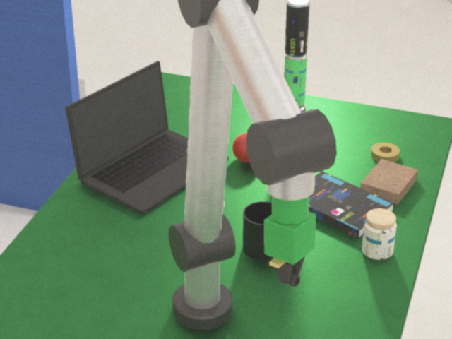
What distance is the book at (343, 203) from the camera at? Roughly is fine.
Around 2.2 m.
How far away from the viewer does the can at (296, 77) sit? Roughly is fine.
Around 2.3 m.
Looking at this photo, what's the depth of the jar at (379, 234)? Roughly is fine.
Around 2.0 m.
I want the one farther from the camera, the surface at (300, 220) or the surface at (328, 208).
The surface at (328, 208).
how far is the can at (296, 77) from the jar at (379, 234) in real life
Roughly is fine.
Around 0.5 m.
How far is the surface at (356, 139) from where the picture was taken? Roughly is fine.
Around 2.5 m.
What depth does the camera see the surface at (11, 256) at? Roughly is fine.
Around 2.1 m.
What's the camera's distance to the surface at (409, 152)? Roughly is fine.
Around 2.4 m.
